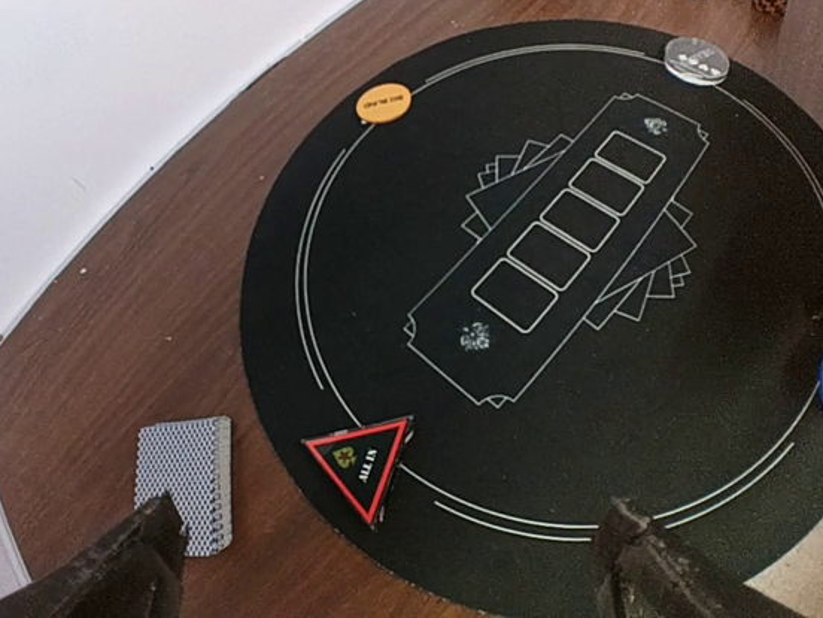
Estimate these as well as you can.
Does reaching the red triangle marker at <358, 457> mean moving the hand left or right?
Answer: left
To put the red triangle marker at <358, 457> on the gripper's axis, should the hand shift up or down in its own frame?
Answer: down
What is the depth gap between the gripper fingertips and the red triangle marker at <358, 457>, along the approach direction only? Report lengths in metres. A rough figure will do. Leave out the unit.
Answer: 0.14
